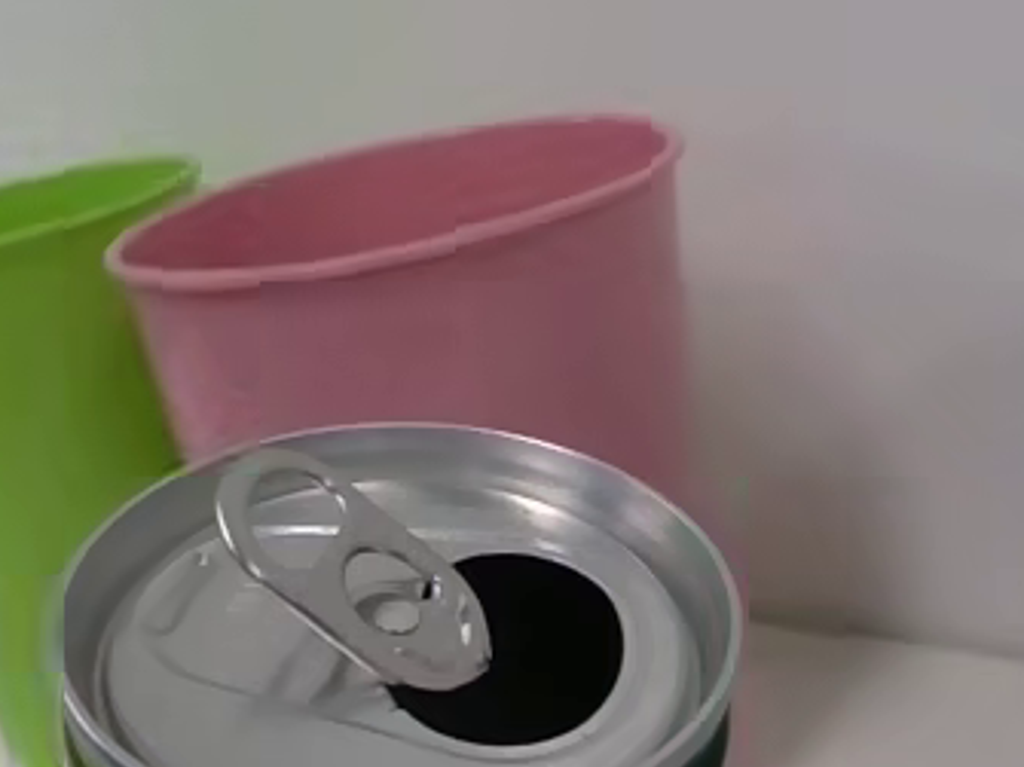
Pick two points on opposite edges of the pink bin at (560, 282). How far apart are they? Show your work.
Physical span: about 14.9 cm
Opposite edges: (142, 331), (682, 308)
Span in pixels = sqrt((682 - 142)^2 + (331 - 308)^2) = 540 px
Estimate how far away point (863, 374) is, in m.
0.436
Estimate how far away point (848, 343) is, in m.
0.434
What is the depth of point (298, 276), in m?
0.278
